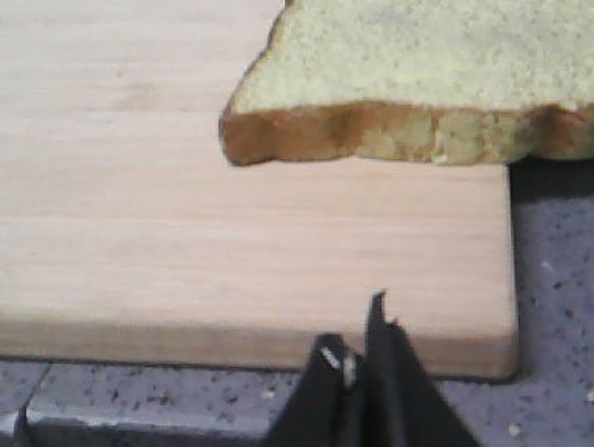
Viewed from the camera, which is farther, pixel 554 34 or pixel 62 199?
pixel 554 34

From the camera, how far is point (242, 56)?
32.5 centimetres

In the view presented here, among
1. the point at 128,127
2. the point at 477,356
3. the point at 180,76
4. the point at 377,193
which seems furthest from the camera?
the point at 180,76

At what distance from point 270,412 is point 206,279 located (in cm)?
4.0

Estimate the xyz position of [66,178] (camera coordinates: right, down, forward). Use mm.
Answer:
(-76, -15, 256)

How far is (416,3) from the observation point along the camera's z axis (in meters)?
0.309

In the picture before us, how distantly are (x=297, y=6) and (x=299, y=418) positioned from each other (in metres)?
0.257

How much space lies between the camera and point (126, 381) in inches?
7.91

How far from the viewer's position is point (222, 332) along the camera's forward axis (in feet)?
0.639

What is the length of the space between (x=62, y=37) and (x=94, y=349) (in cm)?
20.2

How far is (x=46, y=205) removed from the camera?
0.802ft

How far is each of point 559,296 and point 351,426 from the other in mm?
135

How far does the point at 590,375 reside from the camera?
0.184 m

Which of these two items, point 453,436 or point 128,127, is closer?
point 453,436

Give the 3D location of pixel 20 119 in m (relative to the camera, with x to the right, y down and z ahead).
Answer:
(-0.104, -0.040, 0.294)

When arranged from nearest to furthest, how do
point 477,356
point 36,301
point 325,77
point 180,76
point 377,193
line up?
1. point 477,356
2. point 36,301
3. point 377,193
4. point 325,77
5. point 180,76

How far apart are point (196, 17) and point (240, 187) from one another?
6.10 inches

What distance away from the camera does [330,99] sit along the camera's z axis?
0.809ft

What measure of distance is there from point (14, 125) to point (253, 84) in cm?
9.5

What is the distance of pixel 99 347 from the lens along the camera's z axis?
0.206 metres

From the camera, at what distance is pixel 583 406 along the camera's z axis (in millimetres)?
177

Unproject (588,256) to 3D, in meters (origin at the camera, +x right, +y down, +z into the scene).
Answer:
(0.086, 0.010, 0.219)

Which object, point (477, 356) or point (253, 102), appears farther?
point (253, 102)
